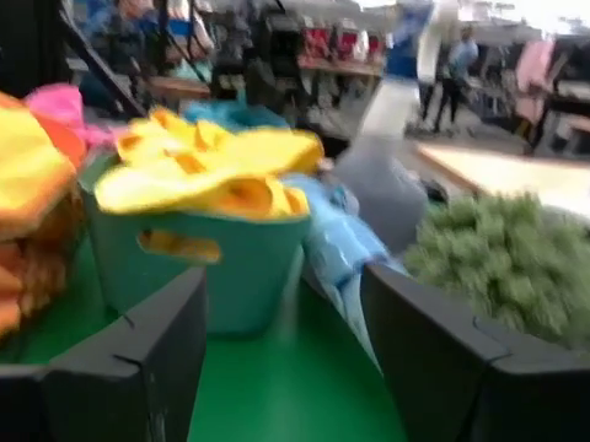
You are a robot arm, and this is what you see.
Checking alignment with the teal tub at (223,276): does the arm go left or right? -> left
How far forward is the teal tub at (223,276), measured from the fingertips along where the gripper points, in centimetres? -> approx. 17cm
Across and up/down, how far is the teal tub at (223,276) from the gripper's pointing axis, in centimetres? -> left: 3cm / down: 9cm
